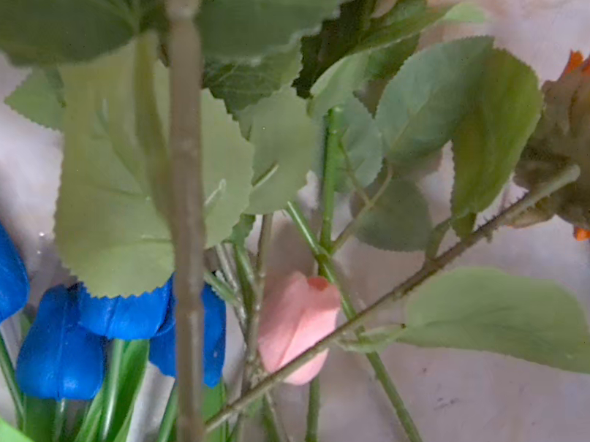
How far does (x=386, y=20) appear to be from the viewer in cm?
21.2

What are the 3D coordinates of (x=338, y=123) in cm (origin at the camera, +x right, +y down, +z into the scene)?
(1.7, -4.2, 23.3)

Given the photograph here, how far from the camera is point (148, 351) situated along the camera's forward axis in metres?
0.190

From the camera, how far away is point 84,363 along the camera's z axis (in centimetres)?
17.0

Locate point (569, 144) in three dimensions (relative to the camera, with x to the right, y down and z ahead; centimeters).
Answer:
(8.5, -2.3, 18.4)

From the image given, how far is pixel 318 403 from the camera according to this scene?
24.3cm

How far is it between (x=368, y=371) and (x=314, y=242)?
0.070 metres

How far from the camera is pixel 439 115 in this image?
238 mm

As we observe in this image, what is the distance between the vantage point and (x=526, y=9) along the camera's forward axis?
0.281 metres

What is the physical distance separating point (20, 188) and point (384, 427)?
8.09 inches

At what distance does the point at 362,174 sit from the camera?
23.9 cm

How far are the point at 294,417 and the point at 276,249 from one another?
0.077 metres

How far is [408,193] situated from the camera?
0.836 ft

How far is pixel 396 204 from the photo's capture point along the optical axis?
9.95 inches

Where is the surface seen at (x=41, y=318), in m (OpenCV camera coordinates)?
(-0.095, 0.034, 0.169)
